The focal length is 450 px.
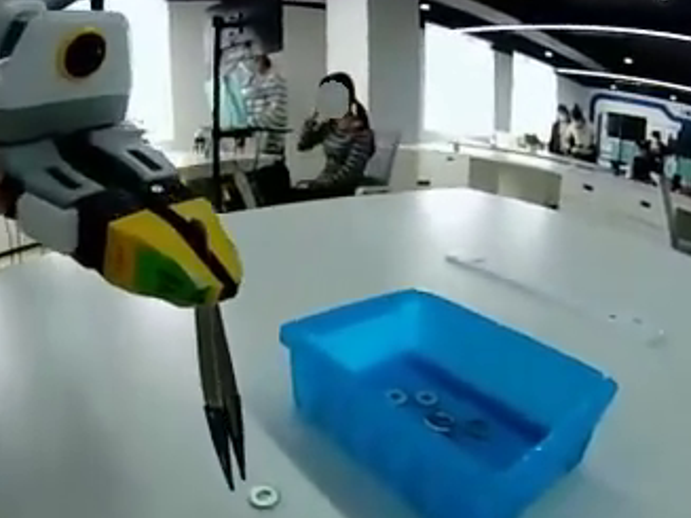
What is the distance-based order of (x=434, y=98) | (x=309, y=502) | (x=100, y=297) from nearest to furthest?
(x=309, y=502), (x=100, y=297), (x=434, y=98)

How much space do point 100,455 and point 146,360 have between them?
11.5 centimetres

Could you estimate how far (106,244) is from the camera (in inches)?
5.97

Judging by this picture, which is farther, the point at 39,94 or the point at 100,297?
the point at 100,297

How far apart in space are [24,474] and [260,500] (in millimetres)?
151

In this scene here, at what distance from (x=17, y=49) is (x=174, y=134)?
4.139m

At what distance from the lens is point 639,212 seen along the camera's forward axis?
2.082 meters

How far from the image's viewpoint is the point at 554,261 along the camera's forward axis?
0.621 metres

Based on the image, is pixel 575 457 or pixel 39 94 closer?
pixel 39 94

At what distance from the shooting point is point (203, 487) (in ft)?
0.660

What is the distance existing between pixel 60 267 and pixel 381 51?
416.6 cm

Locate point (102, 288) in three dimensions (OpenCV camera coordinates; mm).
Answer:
(-295, 24, 489)

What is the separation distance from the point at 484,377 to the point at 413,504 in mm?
116

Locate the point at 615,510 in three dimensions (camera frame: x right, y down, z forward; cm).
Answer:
(14.9, 12.4, 17.9)

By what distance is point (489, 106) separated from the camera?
540.5 cm

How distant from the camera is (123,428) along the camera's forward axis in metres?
0.245

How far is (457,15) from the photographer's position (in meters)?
4.828

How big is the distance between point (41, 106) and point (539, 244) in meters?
0.712

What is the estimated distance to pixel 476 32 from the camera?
513.0 cm

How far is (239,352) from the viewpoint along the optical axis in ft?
1.125

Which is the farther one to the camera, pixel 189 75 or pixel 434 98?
pixel 434 98

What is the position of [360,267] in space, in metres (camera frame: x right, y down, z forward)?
(0.018, 0.010, 0.548)

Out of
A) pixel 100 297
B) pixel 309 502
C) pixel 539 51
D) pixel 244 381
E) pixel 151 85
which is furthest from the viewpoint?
pixel 539 51
